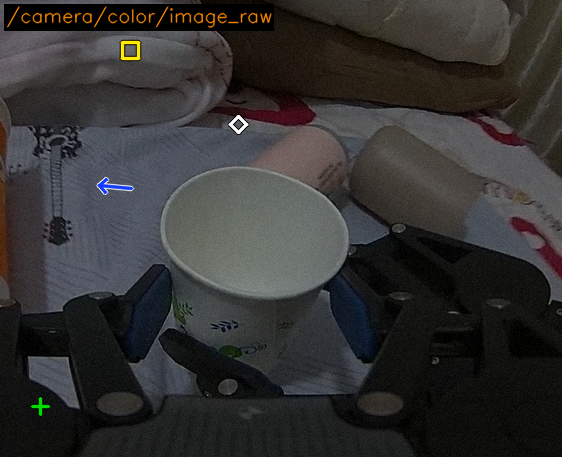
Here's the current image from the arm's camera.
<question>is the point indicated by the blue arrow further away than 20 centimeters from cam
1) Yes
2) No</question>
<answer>1</answer>
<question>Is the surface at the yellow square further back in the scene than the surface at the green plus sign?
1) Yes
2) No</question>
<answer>1</answer>
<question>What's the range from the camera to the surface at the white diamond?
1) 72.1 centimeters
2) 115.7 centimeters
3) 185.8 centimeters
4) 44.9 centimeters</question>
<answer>4</answer>
